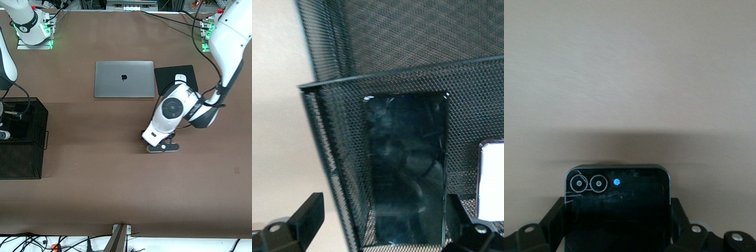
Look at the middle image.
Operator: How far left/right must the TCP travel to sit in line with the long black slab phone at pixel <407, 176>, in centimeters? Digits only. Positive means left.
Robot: -1.7
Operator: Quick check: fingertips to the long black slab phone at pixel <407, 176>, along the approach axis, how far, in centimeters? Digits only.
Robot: 3.4
